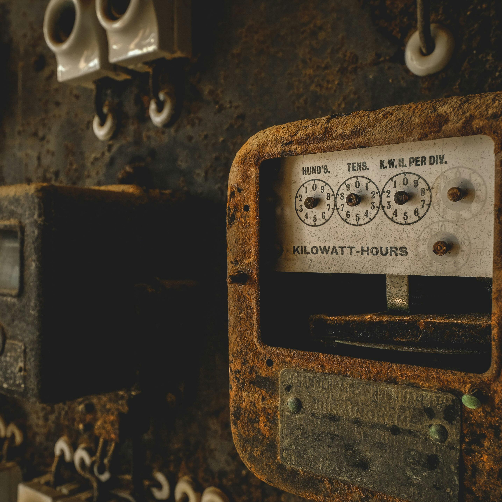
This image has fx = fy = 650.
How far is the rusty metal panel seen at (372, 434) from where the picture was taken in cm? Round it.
29 centimeters.

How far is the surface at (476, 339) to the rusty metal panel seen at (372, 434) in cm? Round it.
6 centimeters.

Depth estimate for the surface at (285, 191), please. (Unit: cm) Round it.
33 centimeters.

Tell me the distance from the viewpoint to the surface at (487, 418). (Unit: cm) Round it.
26 centimeters.

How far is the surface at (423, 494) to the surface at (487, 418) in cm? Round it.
4 centimeters.

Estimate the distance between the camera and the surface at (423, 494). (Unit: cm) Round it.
28 centimeters.

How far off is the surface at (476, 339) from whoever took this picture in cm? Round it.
28 centimeters.

